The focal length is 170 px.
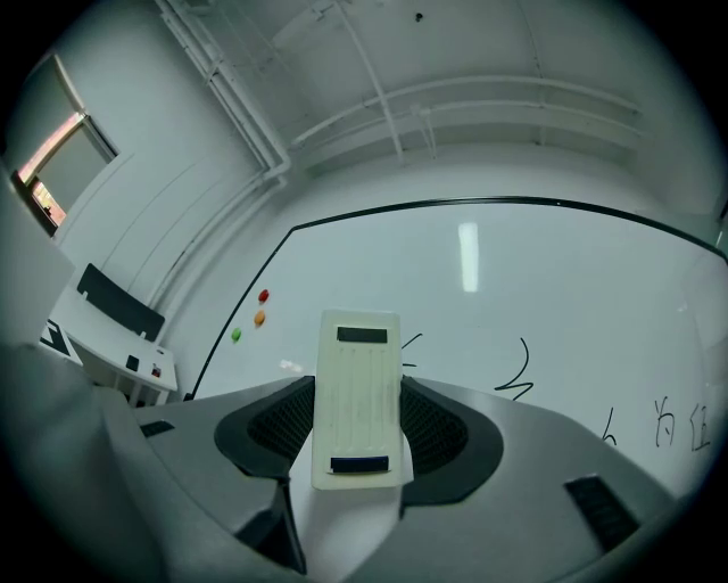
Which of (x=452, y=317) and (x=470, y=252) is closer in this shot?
(x=452, y=317)

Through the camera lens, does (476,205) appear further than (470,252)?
Yes

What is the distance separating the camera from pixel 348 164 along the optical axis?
1.875 metres

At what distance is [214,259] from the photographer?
1.364m

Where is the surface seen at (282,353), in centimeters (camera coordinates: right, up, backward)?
(-11.9, -9.3, -23.4)

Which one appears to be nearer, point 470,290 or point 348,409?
point 348,409

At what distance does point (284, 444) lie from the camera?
60mm

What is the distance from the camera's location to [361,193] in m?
1.205

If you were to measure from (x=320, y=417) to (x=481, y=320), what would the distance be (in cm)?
15.9

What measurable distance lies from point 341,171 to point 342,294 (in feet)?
7.168

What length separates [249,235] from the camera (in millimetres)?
1612

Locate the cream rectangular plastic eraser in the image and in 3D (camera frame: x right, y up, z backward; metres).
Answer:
[358, 393], at (-0.002, -0.056, -0.086)

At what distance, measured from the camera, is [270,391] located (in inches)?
2.66

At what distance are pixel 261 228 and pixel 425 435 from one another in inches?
85.10

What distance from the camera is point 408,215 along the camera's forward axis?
0.947 feet

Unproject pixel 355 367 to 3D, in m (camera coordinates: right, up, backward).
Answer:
(-0.004, -0.043, -0.092)

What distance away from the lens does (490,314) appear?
14.4 cm

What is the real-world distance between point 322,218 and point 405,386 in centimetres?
128.6
